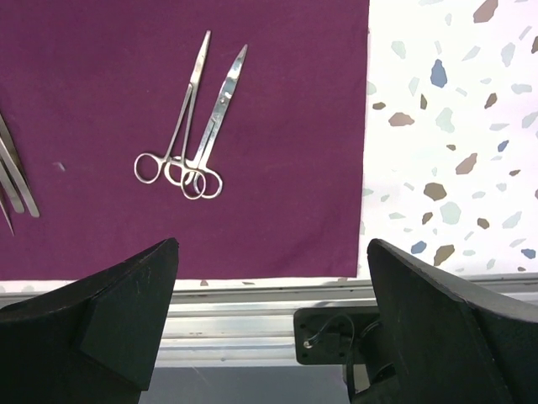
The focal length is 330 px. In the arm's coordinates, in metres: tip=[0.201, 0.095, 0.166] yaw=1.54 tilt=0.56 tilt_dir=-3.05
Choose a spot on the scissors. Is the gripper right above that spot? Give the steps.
Scissors: at (163, 162)
Going straight down, the gripper lands at: (287, 172)
Gap right in the image ≈ -0.112 m
Gap up in the image ≈ 0.009 m
Image right, in the arm's axes = (cos(yaw), sin(yaw)) = (cos(1.54), sin(1.54)) = (0.031, 1.000)
Image up, in the arm's axes = (-sin(yaw), cos(yaw)) = (-1.000, 0.031)
Move = gap right × image right + gap up × image up = -0.112 × (0.031, 1.000) + 0.009 × (-1.000, 0.031) = (-0.012, -0.112) m
New position = tip + move = (0.201, 0.095) + (-0.012, -0.112) = (0.189, -0.017) m
Length of the move = √((-0.012)² + (-0.112)²) = 0.113 m
Lined up (within 0.02 m)? 0.113 ≥ 0.02, so no
